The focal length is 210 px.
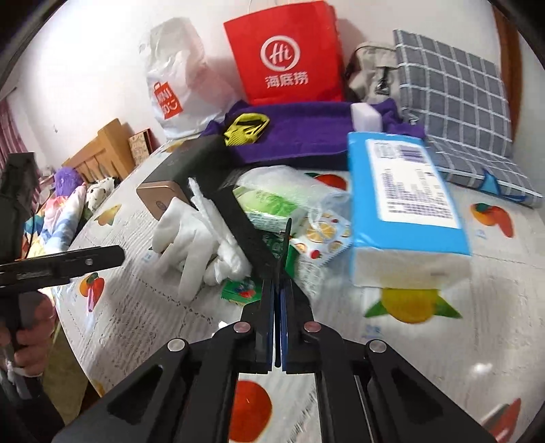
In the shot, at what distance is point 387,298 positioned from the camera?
14.2cm

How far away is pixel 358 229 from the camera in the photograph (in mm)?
124

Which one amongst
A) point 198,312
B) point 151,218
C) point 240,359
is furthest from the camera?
point 151,218

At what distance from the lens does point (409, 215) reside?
0.12 metres

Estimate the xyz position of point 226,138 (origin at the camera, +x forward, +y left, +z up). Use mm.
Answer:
(355, 94, 174)

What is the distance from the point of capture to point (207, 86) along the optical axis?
0.38m

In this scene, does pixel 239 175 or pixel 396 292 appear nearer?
pixel 396 292

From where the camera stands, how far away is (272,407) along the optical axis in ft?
0.35

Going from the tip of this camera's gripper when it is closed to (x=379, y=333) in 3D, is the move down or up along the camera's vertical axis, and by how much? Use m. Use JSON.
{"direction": "down", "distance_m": 0.037}

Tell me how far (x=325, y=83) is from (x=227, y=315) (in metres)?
0.44

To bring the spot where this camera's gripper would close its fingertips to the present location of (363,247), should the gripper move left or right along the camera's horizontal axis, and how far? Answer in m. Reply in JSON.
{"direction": "right", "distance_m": 0.050}

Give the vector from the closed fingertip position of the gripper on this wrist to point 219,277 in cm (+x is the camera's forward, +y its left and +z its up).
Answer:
(2.9, 4.6, 0.1)

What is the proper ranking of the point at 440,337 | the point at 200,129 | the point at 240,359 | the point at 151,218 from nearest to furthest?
1. the point at 240,359
2. the point at 440,337
3. the point at 151,218
4. the point at 200,129

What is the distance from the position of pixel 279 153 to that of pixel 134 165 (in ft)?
3.05

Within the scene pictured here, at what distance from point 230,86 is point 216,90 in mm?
47

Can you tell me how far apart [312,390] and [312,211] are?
0.14m

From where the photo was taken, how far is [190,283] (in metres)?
0.17

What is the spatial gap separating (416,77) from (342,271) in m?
0.35

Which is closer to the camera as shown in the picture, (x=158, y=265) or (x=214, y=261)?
(x=214, y=261)

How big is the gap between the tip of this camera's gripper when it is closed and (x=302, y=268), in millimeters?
52

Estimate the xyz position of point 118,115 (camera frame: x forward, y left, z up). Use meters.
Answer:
(0.688, 0.777, 0.572)

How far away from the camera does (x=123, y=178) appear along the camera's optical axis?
0.85 m

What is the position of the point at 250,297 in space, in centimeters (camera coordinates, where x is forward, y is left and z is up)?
(16.0, 2.1, -5.2)

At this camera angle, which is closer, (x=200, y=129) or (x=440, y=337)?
(x=440, y=337)

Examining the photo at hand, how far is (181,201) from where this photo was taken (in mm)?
205

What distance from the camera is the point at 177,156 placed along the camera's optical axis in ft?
0.81

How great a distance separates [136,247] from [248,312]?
23.2cm
